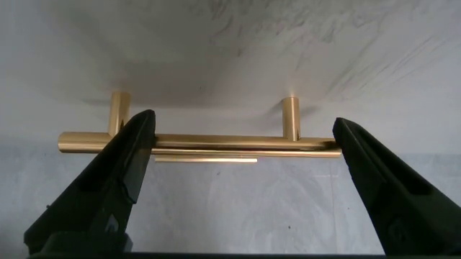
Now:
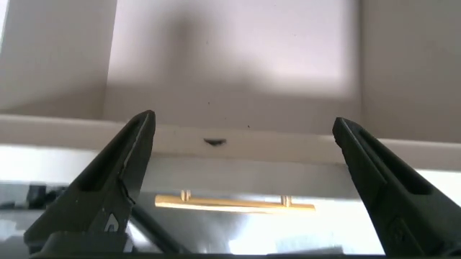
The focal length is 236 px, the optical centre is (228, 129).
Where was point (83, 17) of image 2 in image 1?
out of view
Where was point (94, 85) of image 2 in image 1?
out of view
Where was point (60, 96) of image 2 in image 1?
out of view
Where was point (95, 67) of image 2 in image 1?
out of view
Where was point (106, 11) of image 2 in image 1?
out of view
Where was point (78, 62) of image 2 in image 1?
out of view
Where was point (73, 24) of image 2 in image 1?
out of view
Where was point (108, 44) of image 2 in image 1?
out of view
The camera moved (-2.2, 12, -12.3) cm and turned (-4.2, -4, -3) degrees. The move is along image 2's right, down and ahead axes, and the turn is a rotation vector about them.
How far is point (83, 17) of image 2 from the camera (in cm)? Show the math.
Match in image 1: out of view, so can't triangulate
Depth by eye ≈ 24.9 cm
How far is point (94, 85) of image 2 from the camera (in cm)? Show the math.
Match in image 1: out of view, so can't triangulate
Depth by eye ≈ 27.5 cm
